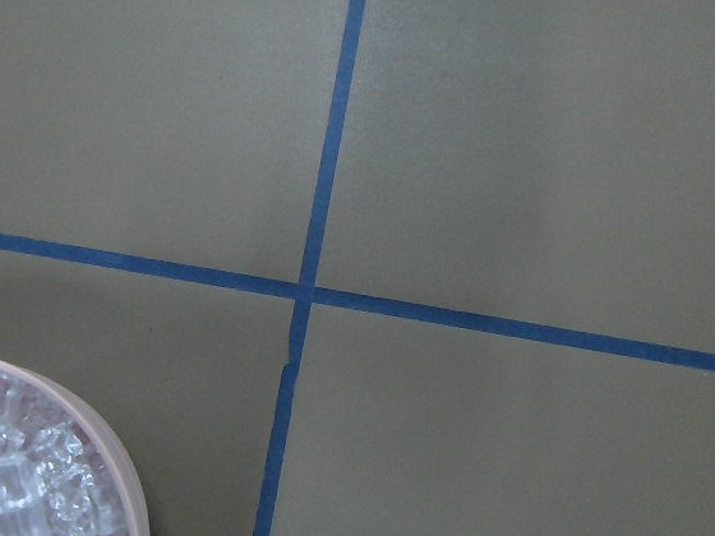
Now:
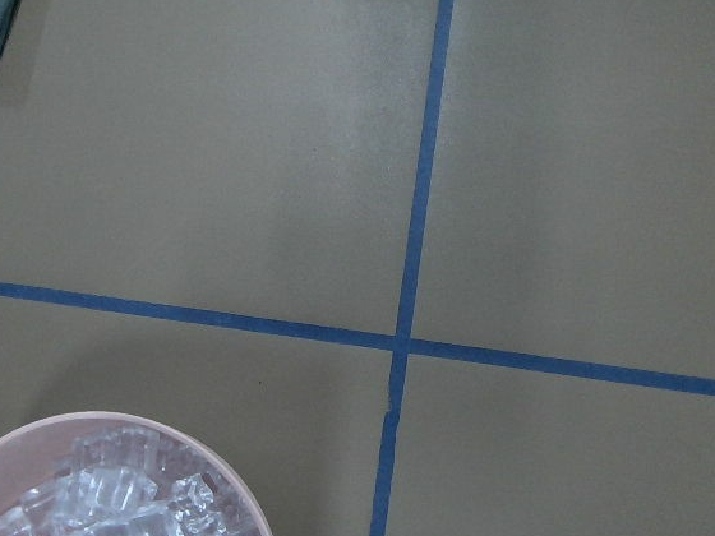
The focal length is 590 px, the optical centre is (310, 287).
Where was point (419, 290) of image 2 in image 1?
[326, 235]
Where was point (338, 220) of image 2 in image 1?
[243, 155]
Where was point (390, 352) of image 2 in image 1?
[292, 301]
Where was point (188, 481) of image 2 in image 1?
[52, 431]
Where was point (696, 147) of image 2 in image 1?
[627, 92]
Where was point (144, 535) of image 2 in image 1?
[1, 488]
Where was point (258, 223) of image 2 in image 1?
[155, 156]
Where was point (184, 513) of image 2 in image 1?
[47, 465]
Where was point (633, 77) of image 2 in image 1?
[567, 13]
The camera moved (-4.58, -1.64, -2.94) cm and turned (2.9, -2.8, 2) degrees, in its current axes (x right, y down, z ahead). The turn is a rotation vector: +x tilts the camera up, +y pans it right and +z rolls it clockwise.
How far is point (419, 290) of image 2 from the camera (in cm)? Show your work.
Same point in image 1: (326, 235)
Lens distortion: small
Without the rotation = (326, 235) rotated by (-2.9, 2.8, -2) degrees = (354, 264)
Disparity in x = 354 - 419 = -65 px
Pixels from centre = 354 - 310 = 44 px
Depth = (focal length * move right - pixels from centre * move ahead) / disparity = (590 * (-4.58) - 44 * (-2.94)) / (-65) = (-2702.2 - (-129.36)) / (-65) = -2572.84 / (-65) = 39.6 cm
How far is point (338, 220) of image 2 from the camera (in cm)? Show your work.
Same point in image 1: (243, 155)
Lens distortion: small
Without the rotation = (243, 155) rotated by (-2.9, 2.8, -2) degrees = (269, 188)
Disparity in x = 269 - 338 = -69 px
Pixels from centre = 269 - 310 = -41 px
Depth = (focal length * move right - pixels from centre * move ahead) / disparity = (590 * (-4.58) - (-41) * (-2.94)) / (-69) = (-2702.2 - 120.54) / (-69) = -2822.74 / (-69) = 40.9 cm
